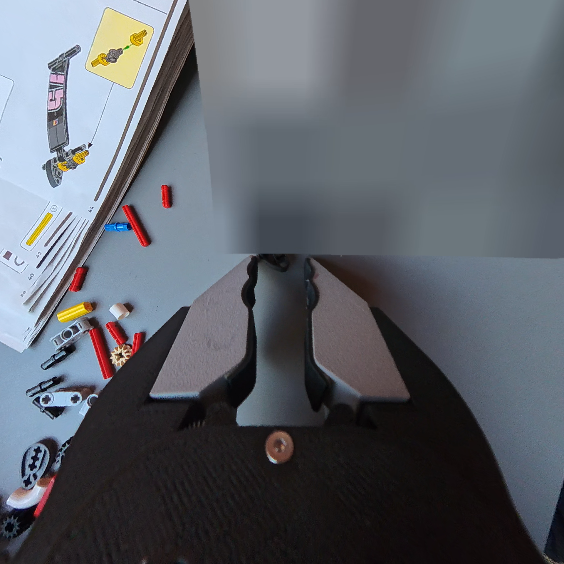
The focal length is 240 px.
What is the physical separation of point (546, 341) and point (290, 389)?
6.44 inches

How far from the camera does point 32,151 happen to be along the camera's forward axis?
0.15m

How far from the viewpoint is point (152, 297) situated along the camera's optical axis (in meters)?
0.15

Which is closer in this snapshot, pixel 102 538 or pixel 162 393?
pixel 102 538

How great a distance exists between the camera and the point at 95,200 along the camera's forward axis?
0.487ft

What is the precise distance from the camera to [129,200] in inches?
6.32

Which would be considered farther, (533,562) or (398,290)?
(398,290)

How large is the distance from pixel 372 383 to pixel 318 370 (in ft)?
0.05

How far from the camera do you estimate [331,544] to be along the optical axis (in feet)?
0.13

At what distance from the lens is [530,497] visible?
13.5 cm

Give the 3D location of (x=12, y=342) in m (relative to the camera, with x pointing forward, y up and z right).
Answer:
(0.142, -0.037, -0.162)

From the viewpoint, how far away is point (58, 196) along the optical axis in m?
0.15

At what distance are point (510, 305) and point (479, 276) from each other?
0.03 metres

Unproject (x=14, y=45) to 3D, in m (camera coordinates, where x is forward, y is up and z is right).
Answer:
(0.149, 0.149, -0.169)

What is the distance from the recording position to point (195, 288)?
152 mm

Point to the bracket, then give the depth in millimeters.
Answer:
(276, 264), 149 millimeters

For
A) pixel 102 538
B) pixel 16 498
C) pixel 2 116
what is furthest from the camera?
pixel 2 116

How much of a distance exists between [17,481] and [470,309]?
0.29 metres
